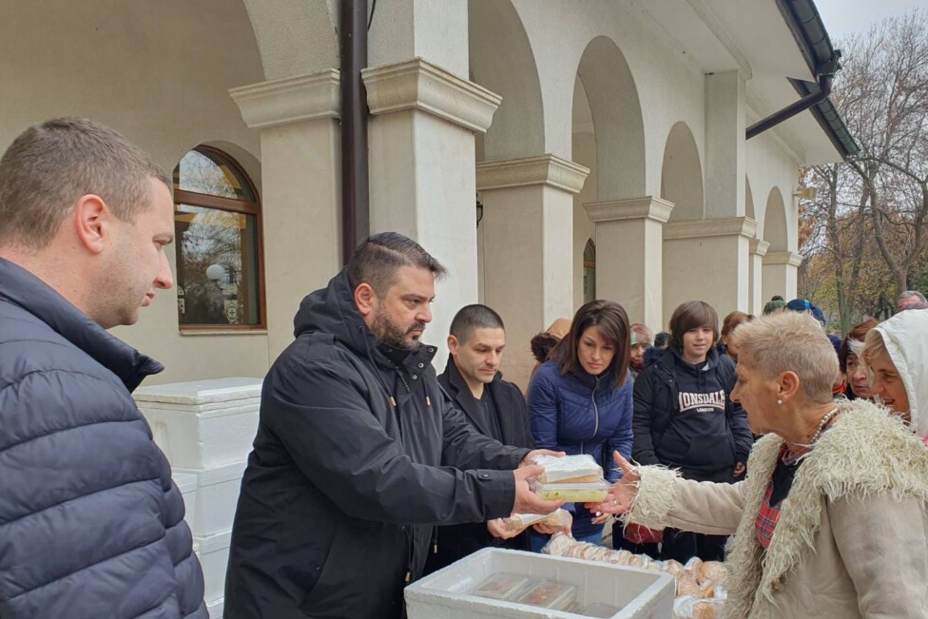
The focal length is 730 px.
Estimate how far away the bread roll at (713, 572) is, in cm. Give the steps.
Endpoints: (695, 572), (727, 572)
Physical span ≈ 12.3 cm
Apparent span = 727 - 695 = 32 px
Depth = focal length · physical span / apparent span = 730 · 12.3 / 32 = 280.6 cm
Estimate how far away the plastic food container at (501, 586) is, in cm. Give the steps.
Endpoints: (472, 592), (530, 580)
Physical span ≈ 18.2 cm
Apparent span = √((530 - 472)² + (592 - 580)²) = 59 px
Depth = focal length · physical span / apparent span = 730 · 18.2 / 59 = 225.2 cm
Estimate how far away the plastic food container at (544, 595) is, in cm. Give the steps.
Endpoints: (523, 593), (576, 601)
Physical span ≈ 16.0 cm
Apparent span = √((576 - 523)² + (601 - 593)²) = 54 px
Depth = focal length · physical span / apparent span = 730 · 16.0 / 54 = 216.3 cm
